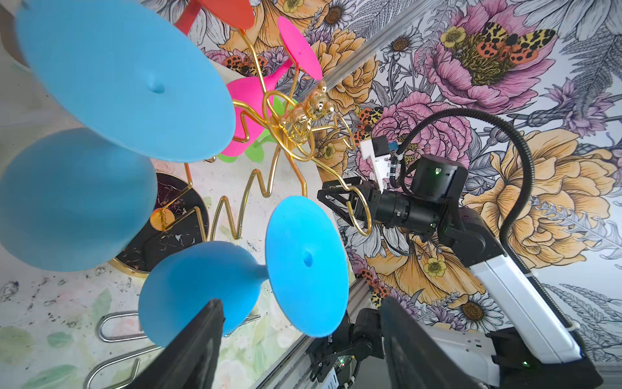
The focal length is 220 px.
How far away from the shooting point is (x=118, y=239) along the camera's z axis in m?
0.158

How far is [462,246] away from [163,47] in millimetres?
421

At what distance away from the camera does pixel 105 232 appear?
0.468ft

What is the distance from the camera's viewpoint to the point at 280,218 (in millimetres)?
124

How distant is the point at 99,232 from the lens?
139 mm

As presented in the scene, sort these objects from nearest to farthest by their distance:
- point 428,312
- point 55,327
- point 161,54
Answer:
point 161,54, point 55,327, point 428,312

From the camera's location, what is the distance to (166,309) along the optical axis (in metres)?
0.170

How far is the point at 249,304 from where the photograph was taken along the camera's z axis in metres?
0.171

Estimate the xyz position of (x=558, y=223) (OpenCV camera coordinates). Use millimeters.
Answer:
(654, 88, 559)

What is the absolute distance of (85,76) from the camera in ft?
0.242

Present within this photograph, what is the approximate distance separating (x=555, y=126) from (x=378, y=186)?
0.557 meters

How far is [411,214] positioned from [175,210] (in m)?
0.397

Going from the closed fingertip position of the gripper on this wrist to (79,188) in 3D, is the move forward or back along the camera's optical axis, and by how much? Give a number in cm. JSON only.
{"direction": "forward", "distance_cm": 2.6}

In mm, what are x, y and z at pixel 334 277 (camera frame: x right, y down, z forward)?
(21, 56, 144)

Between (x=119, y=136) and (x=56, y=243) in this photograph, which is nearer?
(x=119, y=136)

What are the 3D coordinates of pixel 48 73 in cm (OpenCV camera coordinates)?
(-7.6, -3.2, 6.5)

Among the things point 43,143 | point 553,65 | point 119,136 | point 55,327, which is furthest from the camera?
point 553,65

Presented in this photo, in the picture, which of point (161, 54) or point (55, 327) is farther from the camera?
point (55, 327)

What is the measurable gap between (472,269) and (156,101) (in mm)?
452

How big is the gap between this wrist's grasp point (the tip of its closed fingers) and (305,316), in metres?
0.020

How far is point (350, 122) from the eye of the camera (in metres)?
0.865

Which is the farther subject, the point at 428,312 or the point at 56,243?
the point at 428,312

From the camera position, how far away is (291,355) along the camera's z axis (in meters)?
0.460

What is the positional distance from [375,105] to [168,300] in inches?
32.43

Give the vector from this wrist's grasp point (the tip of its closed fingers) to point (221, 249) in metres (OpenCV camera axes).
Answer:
(-0.066, -0.003, 0.085)

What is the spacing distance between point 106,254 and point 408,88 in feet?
2.795

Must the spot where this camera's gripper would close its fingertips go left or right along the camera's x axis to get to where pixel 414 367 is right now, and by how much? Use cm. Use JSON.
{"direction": "right", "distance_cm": 4.0}
